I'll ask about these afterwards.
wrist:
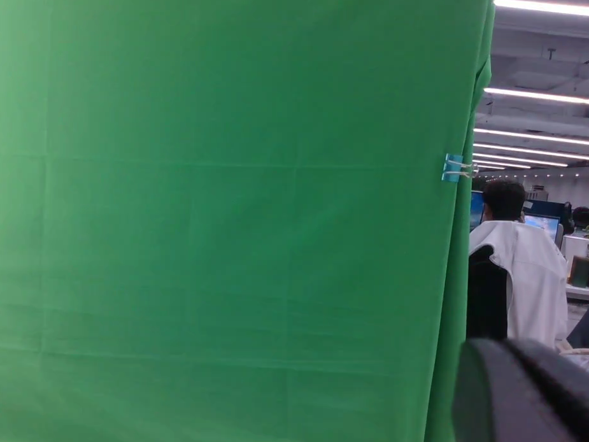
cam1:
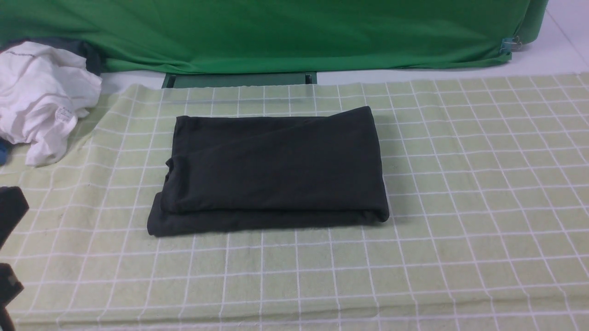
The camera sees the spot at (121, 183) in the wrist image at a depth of 748 mm.
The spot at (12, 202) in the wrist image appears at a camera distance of 766 mm.
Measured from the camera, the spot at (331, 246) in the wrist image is 723 mm away.
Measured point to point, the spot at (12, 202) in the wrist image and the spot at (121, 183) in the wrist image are 152 mm apart.
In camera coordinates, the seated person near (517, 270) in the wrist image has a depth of 2045 mm.
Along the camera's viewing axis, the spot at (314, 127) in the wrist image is 713 mm out.
